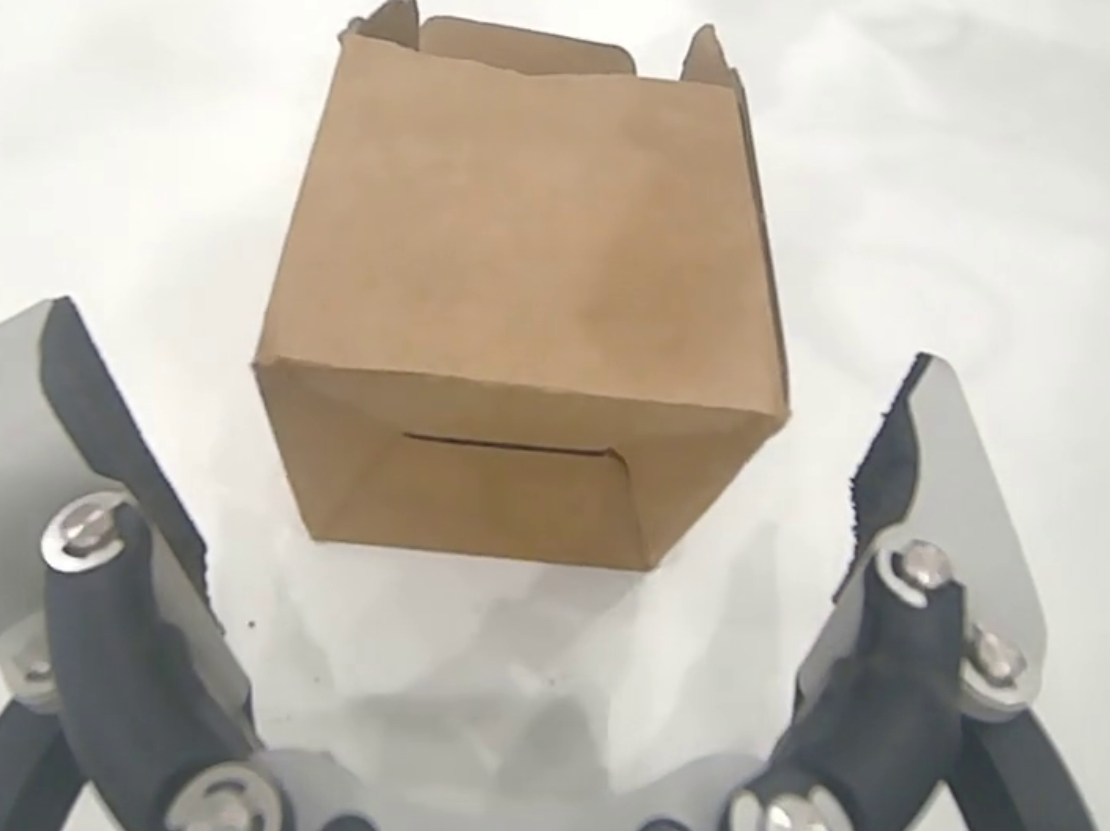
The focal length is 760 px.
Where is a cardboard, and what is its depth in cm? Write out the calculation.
Pixel: (518, 343)
Edges: (283, 253), (777, 317)
Size in the image = √((777 - 283)² + (317 - 253)²) = 498 px
True size ≈ 7.8 cm
Depth = focal length · true size / size in the image = 760 · 7.8 / 498 = 11.9 cm
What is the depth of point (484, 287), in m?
0.118
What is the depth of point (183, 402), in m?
0.185
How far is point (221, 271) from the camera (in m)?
0.210
